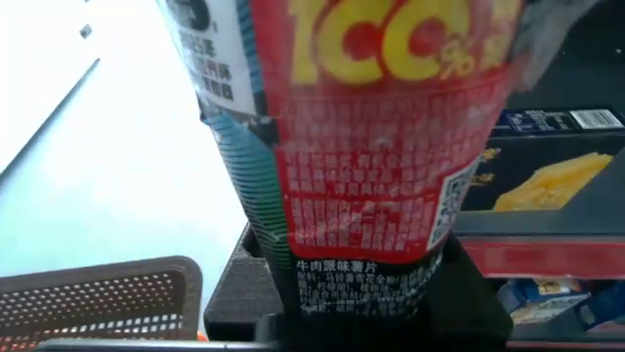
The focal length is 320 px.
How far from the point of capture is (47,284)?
0.341m

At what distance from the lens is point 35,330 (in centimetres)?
37.0

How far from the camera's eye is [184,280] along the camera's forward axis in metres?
0.346

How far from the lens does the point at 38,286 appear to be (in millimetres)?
339

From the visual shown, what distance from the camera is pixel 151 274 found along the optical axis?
346 millimetres

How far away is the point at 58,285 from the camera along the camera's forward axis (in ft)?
1.129

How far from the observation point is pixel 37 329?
14.48 inches

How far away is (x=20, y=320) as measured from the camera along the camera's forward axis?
356 mm
